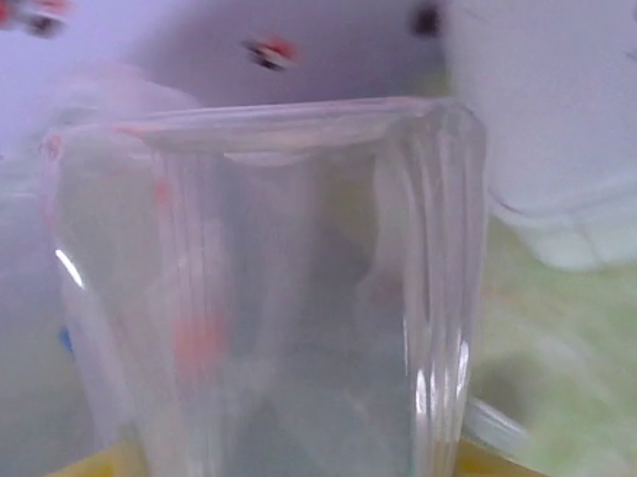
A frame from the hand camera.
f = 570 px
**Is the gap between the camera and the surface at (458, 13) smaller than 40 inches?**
yes

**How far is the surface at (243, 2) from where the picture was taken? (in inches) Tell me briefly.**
The camera depth at the surface at (243, 2) is 18.9 inches.

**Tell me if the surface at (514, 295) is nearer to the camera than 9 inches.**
no

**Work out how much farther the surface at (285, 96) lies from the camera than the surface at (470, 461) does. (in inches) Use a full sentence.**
The difference in camera distance, the surface at (285, 96) minus the surface at (470, 461), is 19.7 inches.

